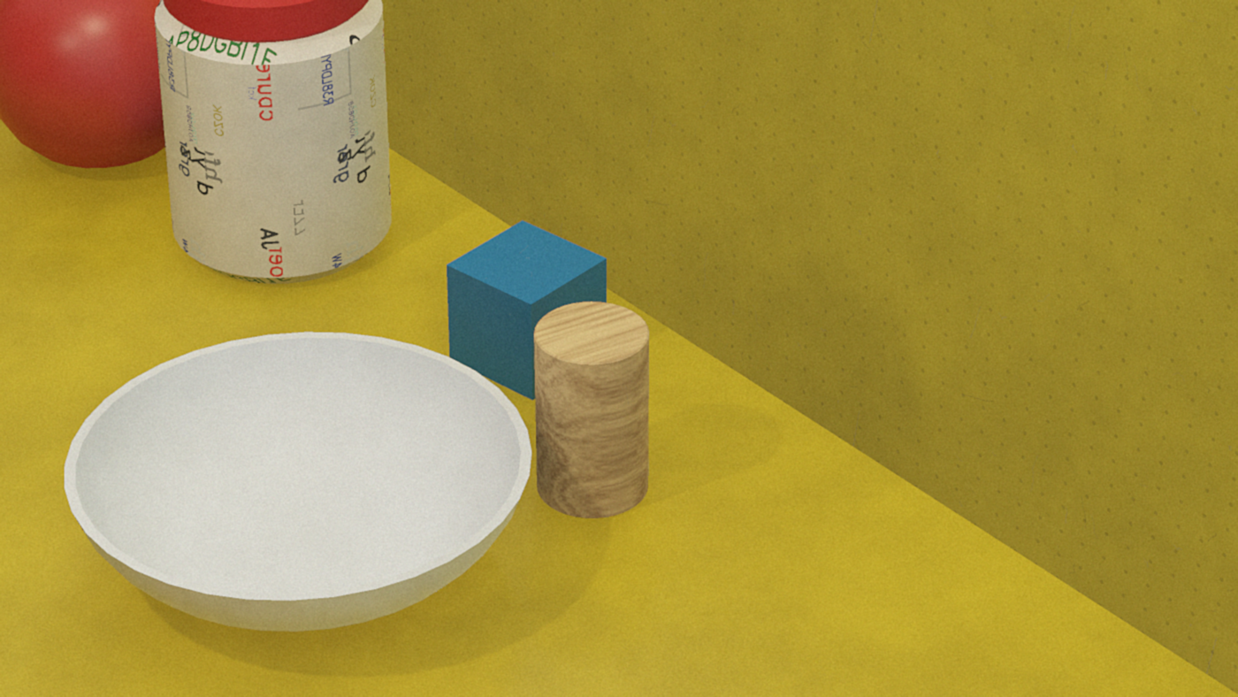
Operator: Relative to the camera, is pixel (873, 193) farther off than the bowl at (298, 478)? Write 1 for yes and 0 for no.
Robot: 1
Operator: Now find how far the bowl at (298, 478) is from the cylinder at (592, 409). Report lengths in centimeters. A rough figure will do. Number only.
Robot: 9
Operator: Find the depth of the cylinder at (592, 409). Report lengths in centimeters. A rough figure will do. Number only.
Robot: 94
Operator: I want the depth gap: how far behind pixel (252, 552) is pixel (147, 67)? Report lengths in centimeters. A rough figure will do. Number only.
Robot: 15
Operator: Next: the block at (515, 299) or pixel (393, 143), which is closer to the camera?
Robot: block at (515, 299)
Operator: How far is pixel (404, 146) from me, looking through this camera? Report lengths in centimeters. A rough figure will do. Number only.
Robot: 168
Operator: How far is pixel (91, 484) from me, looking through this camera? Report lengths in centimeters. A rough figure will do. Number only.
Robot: 93
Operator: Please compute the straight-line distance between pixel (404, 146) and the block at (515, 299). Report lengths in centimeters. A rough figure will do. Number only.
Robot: 70
